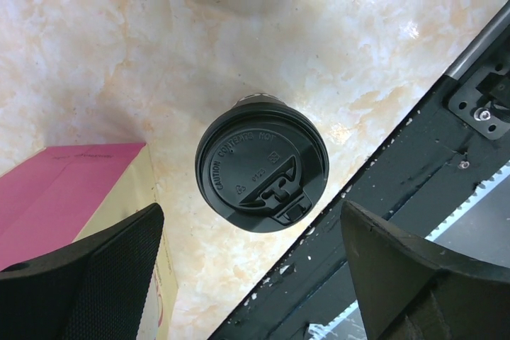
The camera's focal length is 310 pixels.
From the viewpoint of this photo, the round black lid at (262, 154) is 19.0 cm away.
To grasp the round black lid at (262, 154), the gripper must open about 8.5 cm.
